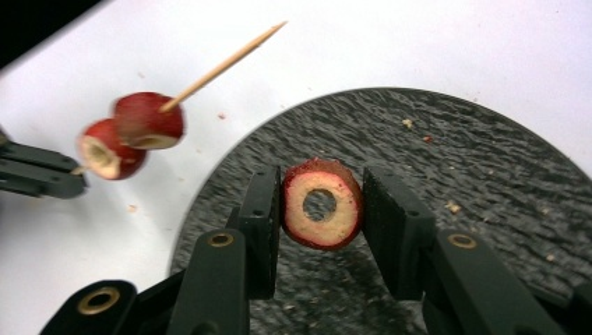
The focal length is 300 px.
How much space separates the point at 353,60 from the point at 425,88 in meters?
0.056

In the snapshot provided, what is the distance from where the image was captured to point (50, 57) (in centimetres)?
33.2

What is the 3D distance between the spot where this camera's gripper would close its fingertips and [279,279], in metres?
0.070

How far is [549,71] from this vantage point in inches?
7.08

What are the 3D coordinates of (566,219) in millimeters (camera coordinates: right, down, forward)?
(117, 22, 130)

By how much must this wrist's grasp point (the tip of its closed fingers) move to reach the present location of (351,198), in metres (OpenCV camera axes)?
(0.010, 0.002, -0.013)

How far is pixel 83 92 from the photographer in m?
0.291

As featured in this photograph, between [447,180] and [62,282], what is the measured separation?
251mm

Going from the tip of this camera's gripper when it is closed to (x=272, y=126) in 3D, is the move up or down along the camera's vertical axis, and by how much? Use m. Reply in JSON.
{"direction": "up", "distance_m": 0.034}

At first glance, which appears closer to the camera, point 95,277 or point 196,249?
point 196,249

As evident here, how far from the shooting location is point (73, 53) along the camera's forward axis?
0.325 metres

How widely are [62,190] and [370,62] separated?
21.6 cm

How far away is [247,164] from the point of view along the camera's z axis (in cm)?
18.3

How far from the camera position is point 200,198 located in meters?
0.177

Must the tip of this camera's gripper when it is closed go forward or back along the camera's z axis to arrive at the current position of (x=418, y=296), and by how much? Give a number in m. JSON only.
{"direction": "back", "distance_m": 0.036}

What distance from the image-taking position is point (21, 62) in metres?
0.346

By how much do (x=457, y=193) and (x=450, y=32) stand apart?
126 millimetres

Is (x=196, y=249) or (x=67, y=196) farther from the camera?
(x=67, y=196)

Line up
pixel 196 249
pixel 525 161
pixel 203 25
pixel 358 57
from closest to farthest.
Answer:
pixel 196 249 < pixel 525 161 < pixel 358 57 < pixel 203 25

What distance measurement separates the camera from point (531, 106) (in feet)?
0.569

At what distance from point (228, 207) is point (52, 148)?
20.1 centimetres

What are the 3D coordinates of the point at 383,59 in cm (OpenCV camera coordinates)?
(6.3, -7.8, 21.6)

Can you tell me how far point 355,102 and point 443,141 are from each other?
53 millimetres

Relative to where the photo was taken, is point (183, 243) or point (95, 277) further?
point (95, 277)

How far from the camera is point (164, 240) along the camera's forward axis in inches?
7.79

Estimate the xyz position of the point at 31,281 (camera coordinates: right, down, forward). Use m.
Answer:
(-0.184, 0.079, 0.210)

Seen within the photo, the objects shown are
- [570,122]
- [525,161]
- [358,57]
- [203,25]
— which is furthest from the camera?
[203,25]
